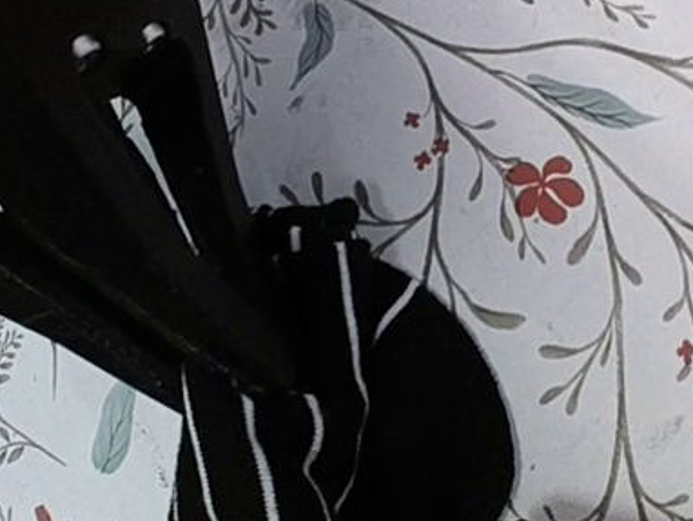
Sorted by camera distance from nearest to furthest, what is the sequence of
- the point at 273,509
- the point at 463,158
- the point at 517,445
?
the point at 273,509
the point at 517,445
the point at 463,158

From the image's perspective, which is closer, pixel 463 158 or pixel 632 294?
pixel 632 294

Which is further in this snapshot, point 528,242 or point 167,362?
point 528,242

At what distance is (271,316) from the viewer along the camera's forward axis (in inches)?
4.08

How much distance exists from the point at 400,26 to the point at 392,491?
105 mm

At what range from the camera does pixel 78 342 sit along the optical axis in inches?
3.58

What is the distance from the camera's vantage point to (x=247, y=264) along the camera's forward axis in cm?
10.5

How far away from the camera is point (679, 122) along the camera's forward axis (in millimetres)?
112

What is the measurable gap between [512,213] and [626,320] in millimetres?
31

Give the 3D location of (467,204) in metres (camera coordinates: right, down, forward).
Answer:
(0.025, -0.011, 0.125)

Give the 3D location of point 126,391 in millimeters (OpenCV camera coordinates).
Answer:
(-53, 32, 142)

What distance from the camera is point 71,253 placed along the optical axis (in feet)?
0.26

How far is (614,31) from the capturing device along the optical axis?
0.402ft

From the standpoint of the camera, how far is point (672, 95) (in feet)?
0.37

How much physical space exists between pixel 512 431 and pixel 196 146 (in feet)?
0.26

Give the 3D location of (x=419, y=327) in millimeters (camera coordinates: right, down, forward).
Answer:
(14, 13, 117)

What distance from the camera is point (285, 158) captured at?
0.14m

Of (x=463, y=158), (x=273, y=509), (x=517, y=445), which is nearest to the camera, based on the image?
(x=273, y=509)

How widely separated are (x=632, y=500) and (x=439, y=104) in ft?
0.30

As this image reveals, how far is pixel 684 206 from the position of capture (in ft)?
0.35

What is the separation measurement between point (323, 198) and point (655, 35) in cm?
8.4

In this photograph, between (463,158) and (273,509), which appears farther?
(463,158)

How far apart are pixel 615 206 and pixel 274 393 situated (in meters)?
0.07
